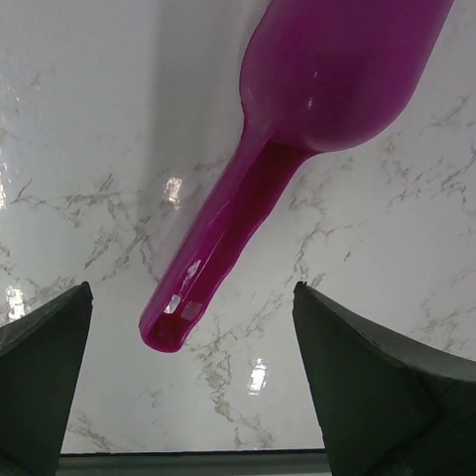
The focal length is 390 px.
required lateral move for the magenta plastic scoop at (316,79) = Right.
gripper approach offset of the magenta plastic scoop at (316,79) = 35mm.
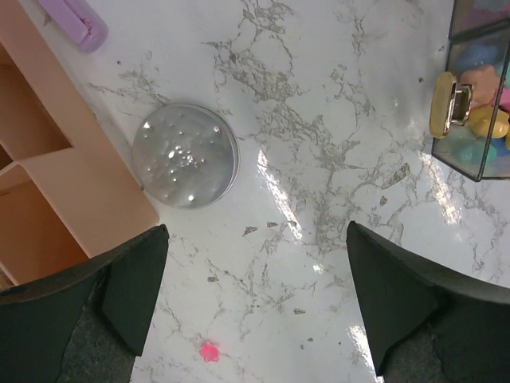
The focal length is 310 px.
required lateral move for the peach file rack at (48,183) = Left.
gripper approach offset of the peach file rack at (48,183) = 43mm.
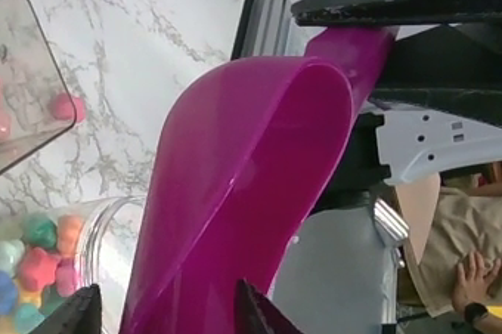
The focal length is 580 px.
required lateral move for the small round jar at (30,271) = Left.
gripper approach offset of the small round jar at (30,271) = 106mm.
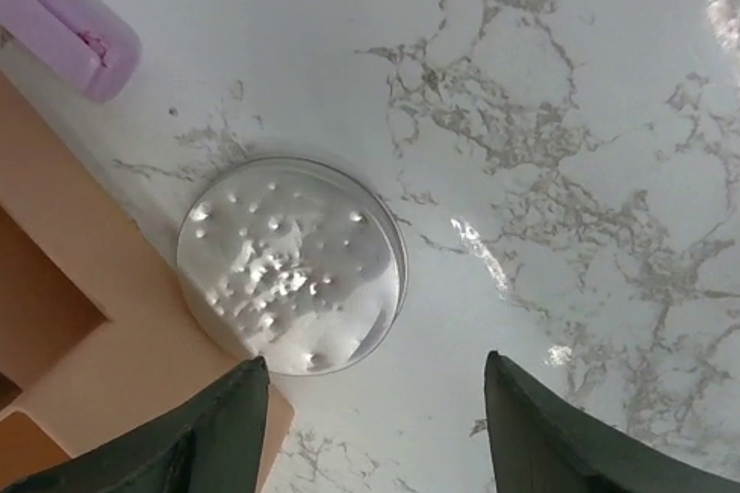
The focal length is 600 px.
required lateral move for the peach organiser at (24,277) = Left.
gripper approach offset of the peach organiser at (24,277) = 57mm.
